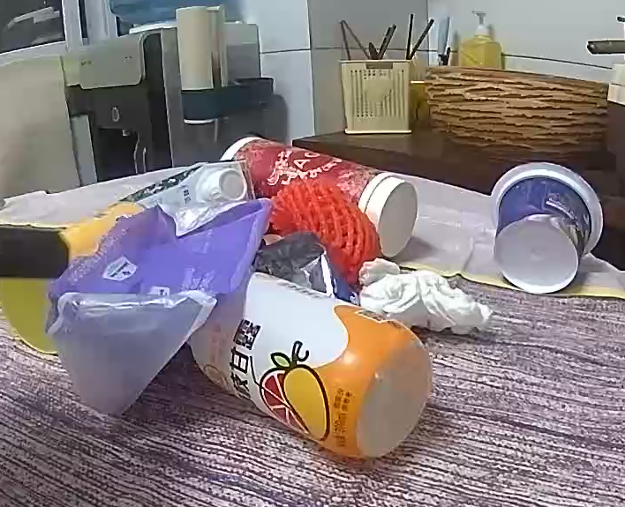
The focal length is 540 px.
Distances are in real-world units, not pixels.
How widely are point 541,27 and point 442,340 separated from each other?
1.02 meters

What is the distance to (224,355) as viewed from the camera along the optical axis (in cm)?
23.5

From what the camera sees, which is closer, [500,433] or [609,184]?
[500,433]

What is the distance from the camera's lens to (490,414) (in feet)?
0.80

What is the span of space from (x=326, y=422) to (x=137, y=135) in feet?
3.36

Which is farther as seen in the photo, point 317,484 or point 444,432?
point 444,432

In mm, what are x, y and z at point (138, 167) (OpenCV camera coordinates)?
(-367, -196, 1118)

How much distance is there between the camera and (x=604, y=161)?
2.552ft

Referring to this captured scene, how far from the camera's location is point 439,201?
1.855 ft

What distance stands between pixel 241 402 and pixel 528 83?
0.67 metres

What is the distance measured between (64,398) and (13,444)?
1.61 inches

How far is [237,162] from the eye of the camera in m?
0.42

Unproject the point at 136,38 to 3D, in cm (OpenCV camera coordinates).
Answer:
(-32.5, -42.7, 95.1)

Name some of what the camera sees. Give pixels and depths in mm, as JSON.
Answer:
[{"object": "orange bottle", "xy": [319, 362], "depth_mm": 203}, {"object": "crumpled tissue", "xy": [425, 301], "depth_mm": 298}]

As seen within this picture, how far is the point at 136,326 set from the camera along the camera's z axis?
22.1cm

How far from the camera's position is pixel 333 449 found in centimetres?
20.7

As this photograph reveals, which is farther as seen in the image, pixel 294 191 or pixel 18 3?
pixel 18 3

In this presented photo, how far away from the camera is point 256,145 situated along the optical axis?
0.47 m
